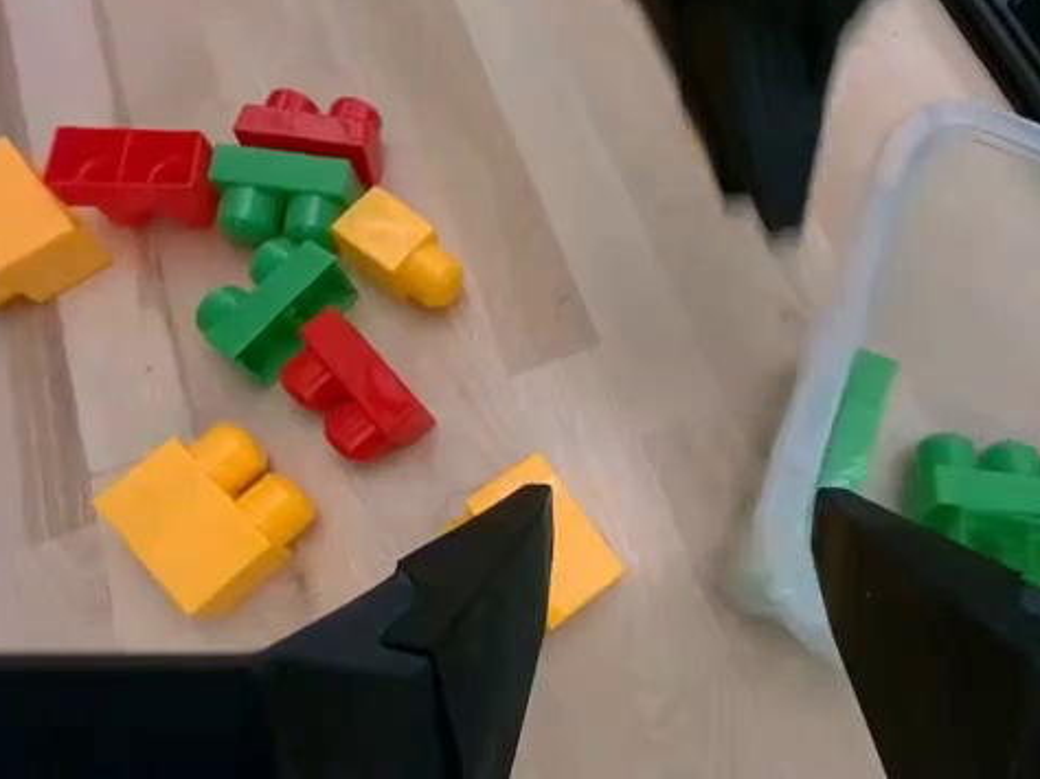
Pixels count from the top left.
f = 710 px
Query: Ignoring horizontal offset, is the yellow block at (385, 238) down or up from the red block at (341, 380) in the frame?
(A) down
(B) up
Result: (B) up
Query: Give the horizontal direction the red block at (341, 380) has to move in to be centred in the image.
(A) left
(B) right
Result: (B) right
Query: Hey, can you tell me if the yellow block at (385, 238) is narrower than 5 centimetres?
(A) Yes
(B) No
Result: (A) Yes
